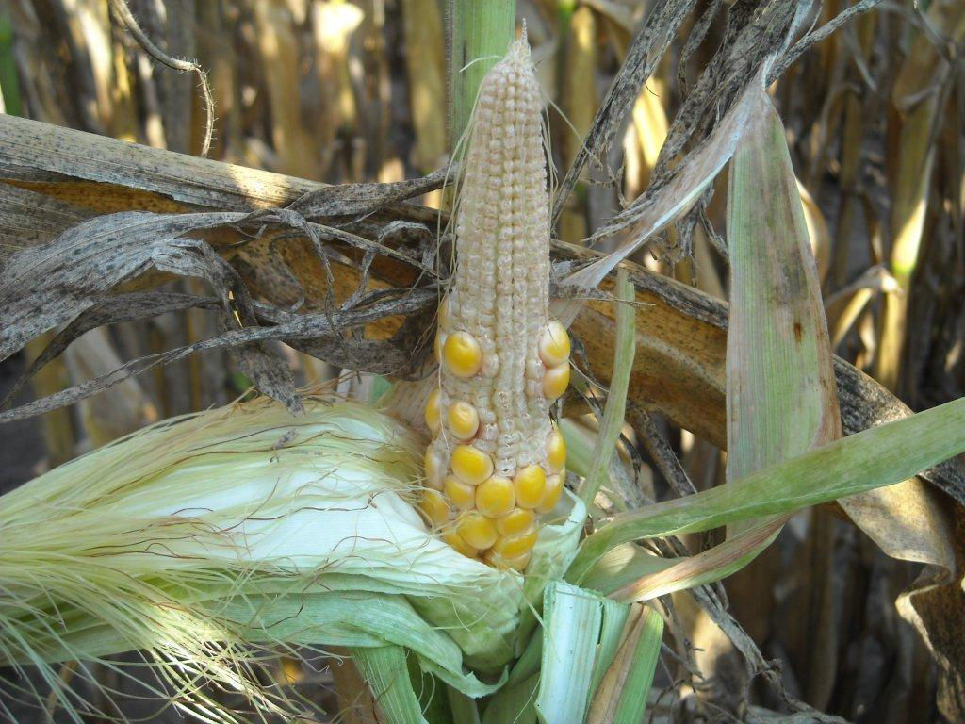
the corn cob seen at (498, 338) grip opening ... 33mm
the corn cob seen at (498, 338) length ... 132mm
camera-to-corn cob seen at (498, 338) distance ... 340mm
